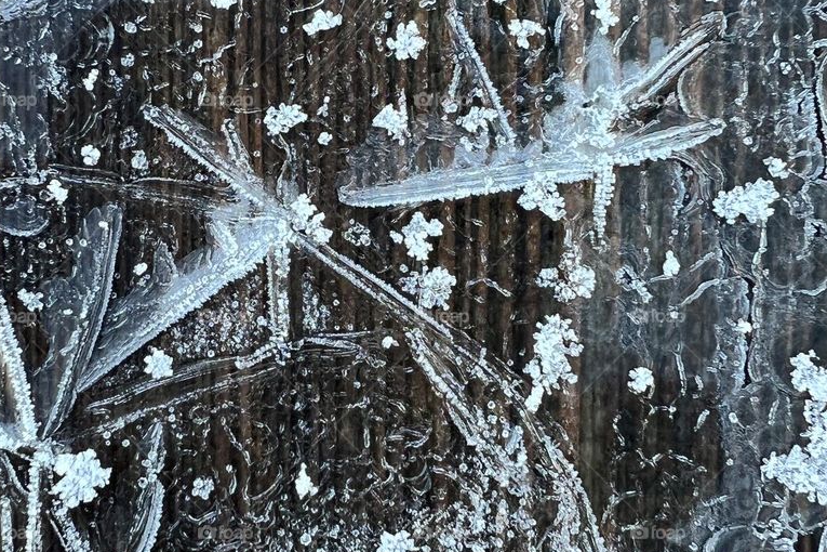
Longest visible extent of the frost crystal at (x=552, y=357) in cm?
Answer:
1.0
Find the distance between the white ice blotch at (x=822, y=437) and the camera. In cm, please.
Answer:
9.0
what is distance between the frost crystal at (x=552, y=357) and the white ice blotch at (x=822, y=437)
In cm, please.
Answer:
2.9
